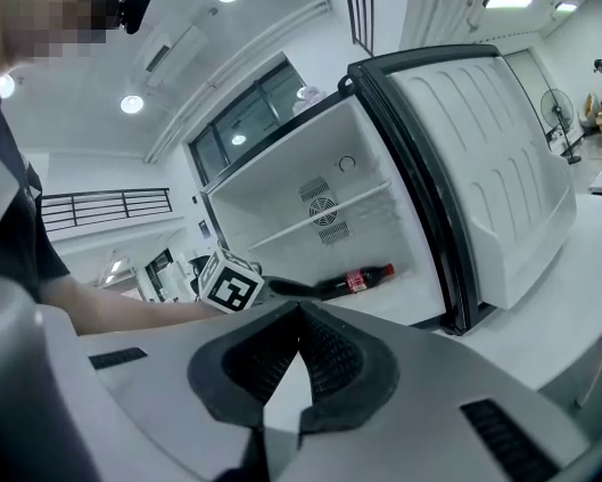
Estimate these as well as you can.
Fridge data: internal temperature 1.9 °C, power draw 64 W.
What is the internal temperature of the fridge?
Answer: The internal temperature of the fridge is 1.9 °C.
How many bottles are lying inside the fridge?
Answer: There is one bottle inside the fridge.
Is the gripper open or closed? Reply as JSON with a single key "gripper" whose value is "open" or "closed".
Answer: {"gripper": "open"}
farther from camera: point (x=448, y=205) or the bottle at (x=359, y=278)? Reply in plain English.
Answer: The farther one is the bottle at (x=359, y=278).
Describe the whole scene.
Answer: A gripper with dark fingers is in front of a small white fridge with its door open, in a bright room with white walls and ceiling lights. A dark bottle with a red cap lies inside the fridge, and a person's arm is on the left near a cube with a black and white marker. A standing fan can be seen in the background on the right.
